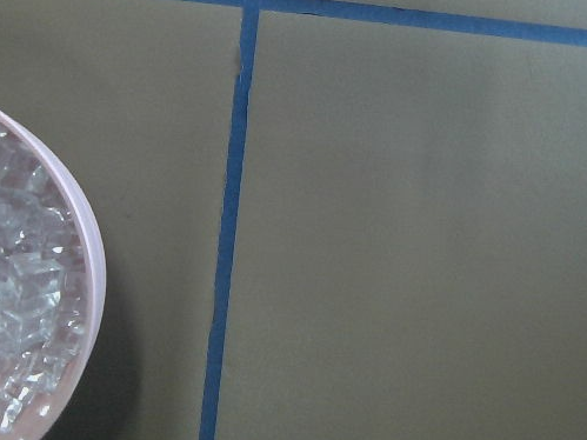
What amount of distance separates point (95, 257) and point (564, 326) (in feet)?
0.936

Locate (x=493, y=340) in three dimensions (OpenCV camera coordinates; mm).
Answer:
(128, 77, 347)

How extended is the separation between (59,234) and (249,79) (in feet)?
0.467

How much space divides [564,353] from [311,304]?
166 millimetres

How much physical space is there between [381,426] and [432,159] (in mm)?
174

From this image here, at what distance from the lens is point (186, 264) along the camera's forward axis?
0.342m

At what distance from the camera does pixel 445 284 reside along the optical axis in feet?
1.129

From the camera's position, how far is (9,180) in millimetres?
280

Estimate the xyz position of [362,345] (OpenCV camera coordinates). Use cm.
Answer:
(4.4, 8.0, 34.7)

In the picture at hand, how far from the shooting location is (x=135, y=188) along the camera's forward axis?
0.338 m

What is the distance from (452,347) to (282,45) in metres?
0.218

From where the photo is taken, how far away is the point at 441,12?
1.083 feet

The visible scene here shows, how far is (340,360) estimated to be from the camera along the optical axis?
13.69 inches

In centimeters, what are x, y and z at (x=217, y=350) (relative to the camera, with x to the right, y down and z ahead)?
(-4.9, 8.3, 34.7)

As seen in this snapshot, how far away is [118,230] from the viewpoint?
1.116ft

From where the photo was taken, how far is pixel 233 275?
343 mm

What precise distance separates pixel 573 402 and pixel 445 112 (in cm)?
20.5

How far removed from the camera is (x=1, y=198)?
28.1 cm
